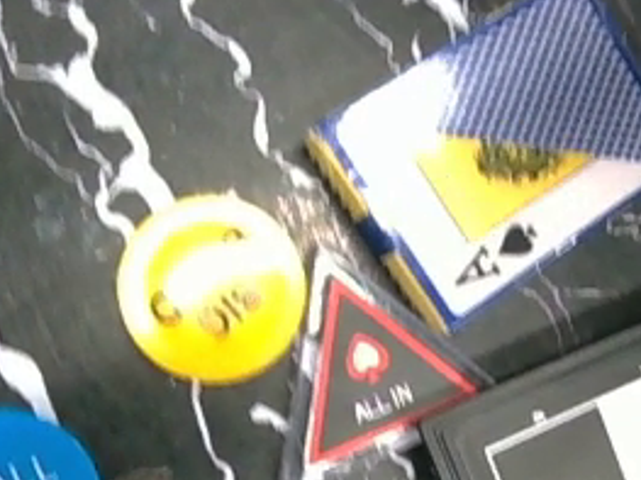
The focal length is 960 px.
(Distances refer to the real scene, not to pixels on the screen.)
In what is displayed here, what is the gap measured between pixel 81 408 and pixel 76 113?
79 mm

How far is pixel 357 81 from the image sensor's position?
0.934ft

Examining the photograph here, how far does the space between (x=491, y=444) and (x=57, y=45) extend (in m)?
0.16

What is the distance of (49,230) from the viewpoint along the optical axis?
26.9 centimetres

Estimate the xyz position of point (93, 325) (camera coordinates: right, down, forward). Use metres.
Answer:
(-0.060, 0.024, 0.268)

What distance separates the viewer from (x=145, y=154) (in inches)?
10.81

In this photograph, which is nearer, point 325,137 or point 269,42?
point 325,137

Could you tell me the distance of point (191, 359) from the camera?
26.5cm

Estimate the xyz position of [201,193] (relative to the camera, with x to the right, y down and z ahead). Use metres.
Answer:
(-0.032, -0.012, 0.275)

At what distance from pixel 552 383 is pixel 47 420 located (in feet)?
0.45

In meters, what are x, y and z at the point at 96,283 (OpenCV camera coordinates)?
(-0.059, 0.013, 0.269)

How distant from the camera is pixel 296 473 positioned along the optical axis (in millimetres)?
270

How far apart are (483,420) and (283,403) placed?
0.06 metres

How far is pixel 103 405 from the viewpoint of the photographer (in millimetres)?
266

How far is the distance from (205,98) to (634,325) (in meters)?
0.14

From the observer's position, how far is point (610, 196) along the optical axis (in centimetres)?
26.9

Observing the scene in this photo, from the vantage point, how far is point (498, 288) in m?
0.26

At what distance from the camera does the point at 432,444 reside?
0.834ft

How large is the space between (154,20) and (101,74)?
0.02 metres
